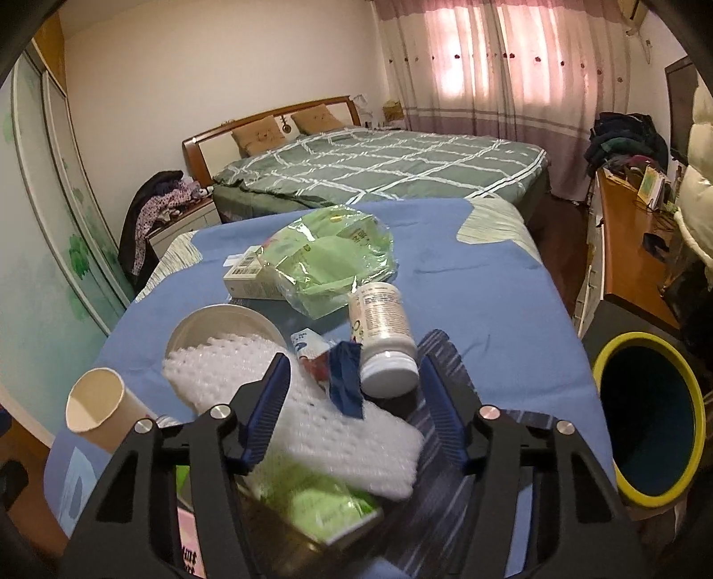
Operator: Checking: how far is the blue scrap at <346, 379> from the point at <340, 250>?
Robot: Just about 183 millimeters.
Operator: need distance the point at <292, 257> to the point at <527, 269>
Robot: Roughly 260 millimeters.
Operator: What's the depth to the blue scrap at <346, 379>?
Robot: It's roughly 131 millimeters from the lens.
